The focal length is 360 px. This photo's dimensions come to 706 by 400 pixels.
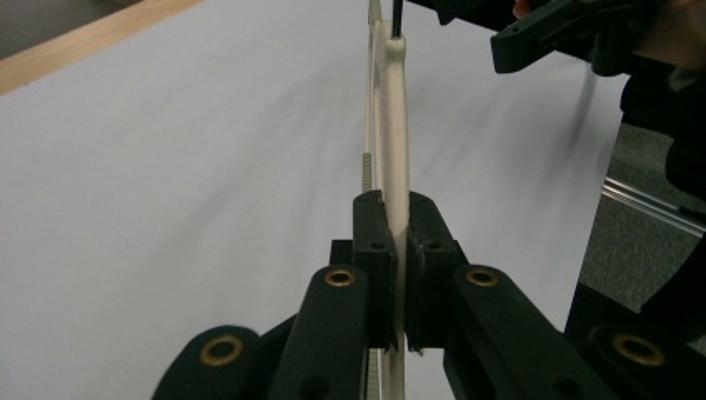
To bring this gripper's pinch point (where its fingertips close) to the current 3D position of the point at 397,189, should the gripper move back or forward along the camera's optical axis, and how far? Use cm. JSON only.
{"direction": "back", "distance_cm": 2.5}

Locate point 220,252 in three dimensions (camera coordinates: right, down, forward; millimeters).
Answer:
(-93, 36, 251)

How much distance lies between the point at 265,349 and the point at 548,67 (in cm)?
46.5

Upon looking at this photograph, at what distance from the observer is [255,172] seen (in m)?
0.30

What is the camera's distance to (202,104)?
34.3cm

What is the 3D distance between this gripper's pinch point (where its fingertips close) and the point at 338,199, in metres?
0.17

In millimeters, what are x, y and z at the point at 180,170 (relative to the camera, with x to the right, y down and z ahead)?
(-141, -24, 293)

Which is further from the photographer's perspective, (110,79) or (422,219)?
(110,79)

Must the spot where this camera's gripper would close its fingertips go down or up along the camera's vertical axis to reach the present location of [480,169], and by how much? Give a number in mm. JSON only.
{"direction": "up", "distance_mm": 35}

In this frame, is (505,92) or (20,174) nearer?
(20,174)

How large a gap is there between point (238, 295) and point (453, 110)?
263 millimetres

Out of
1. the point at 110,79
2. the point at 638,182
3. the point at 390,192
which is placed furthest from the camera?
the point at 638,182

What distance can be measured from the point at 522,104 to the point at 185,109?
1.097 ft

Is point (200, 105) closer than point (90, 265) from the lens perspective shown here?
No

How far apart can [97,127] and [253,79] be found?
0.484 feet

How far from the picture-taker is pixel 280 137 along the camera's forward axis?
12.73 inches

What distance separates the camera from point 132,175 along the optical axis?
0.29 meters

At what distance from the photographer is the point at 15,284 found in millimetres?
229

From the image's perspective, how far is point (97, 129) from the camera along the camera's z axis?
31.4cm

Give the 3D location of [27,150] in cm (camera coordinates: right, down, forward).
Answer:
(-26.8, -4.1, 29.4)

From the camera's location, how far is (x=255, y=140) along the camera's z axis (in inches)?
12.53

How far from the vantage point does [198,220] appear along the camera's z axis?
0.27 meters

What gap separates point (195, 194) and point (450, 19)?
226 millimetres

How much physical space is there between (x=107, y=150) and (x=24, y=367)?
0.554 ft

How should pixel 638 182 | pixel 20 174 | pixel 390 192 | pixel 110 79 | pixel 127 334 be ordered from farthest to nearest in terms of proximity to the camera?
pixel 638 182 > pixel 110 79 > pixel 20 174 > pixel 127 334 > pixel 390 192

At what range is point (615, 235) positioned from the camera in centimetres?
107.3

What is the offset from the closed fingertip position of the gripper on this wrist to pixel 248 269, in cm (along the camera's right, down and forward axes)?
(-8.1, 3.9, 13.2)
